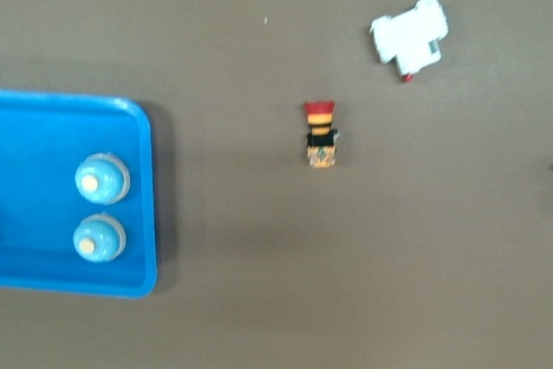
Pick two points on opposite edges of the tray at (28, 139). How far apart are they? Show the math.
Real size: about 26.4 cm
Edge pixels: (59, 94), (59, 290)
Size in the image = 290 - 94 = 196 px
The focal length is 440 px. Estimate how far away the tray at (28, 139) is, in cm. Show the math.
Depth = focal length * real size / size in the image = 440 * 26.4 / 196 = 59.3 cm
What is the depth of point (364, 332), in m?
0.619
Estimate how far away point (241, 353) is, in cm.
64.3
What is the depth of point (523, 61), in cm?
51.0
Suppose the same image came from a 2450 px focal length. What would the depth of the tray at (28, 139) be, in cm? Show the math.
Depth = focal length * real size / size in the image = 2450 * 26.4 / 196 = 330.0 cm
